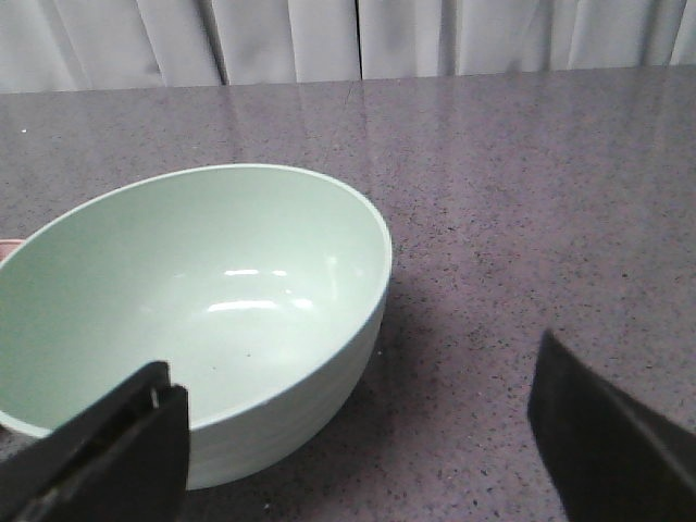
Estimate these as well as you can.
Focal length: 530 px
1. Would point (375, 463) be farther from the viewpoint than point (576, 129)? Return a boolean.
False
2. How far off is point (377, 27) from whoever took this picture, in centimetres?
69.1
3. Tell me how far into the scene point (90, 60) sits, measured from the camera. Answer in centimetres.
76.5
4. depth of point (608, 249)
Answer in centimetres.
38.9
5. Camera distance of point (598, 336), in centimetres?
32.3
